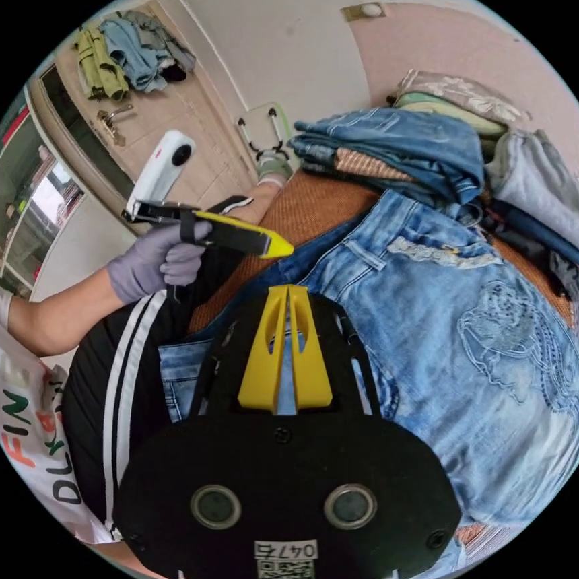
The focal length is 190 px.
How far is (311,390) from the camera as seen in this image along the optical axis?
6.2 centimetres

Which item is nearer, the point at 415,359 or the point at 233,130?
the point at 415,359

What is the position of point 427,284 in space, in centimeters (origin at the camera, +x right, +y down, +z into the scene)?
(18.2, -0.7, 20.8)

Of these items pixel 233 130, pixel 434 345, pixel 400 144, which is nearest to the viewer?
pixel 434 345

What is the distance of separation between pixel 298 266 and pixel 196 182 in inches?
51.16

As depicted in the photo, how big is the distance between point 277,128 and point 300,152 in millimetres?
1184

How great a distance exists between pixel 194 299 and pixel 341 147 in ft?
1.48

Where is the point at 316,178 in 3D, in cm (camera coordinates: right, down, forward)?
(7.0, -29.1, 44.2)

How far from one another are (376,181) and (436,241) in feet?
0.62

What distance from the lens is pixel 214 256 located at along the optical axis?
1.140 ft

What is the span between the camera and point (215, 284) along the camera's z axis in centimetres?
37.5

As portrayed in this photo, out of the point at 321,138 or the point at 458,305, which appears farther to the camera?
the point at 321,138

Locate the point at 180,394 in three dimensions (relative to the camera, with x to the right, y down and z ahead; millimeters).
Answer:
(-192, 183, 268)

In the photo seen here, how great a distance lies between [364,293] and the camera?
236mm

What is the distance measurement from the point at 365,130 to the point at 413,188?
18.6 cm

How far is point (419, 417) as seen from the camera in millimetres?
152

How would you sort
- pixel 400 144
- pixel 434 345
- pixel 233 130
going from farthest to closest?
pixel 233 130, pixel 400 144, pixel 434 345

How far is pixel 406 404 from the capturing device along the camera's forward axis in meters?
0.16

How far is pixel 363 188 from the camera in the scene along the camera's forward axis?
14.25 inches

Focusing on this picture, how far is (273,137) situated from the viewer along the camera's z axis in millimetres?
1251

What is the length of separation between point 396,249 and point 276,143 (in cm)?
157.2

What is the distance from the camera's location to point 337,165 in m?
0.33

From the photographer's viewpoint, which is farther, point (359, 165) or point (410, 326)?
point (359, 165)
